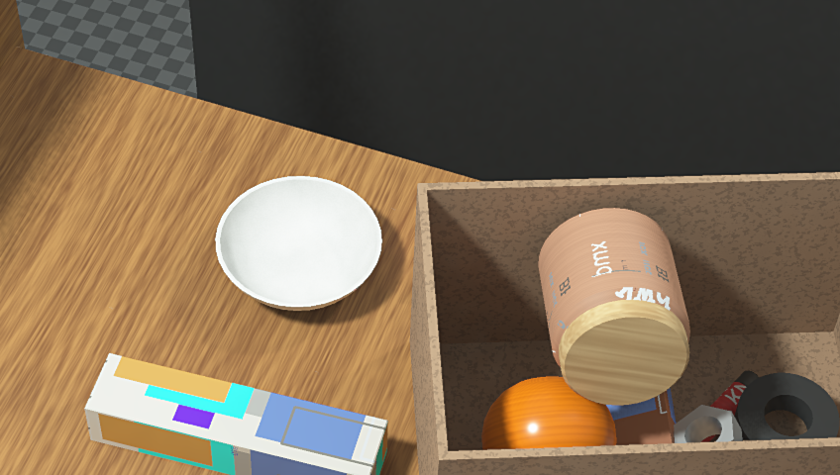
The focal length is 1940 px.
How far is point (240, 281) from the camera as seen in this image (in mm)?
1336

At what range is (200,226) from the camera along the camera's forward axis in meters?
1.389

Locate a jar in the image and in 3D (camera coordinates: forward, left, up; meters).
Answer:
[614, 306], at (1.142, -0.115, -0.041)

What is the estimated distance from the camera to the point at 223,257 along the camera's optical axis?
4.376 ft

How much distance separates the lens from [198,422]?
4.069 ft

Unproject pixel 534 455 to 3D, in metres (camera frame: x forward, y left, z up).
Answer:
(1.080, -0.064, -0.122)

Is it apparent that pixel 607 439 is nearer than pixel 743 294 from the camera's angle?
Yes

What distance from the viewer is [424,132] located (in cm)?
193.5

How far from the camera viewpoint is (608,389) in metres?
1.175

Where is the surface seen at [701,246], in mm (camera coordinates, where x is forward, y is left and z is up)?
(1259, -183, -6)

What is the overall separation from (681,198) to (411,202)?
0.256 meters

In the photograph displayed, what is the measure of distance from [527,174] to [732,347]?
2.040 ft

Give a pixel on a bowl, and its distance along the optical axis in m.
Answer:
(298,242), 1.377 m

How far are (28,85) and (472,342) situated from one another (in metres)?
0.406

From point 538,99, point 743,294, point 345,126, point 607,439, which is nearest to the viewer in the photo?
point 607,439

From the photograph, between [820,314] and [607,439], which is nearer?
[607,439]

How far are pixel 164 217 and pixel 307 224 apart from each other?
0.104m

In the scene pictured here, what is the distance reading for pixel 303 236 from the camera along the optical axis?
138.1 cm

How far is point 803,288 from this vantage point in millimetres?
1303
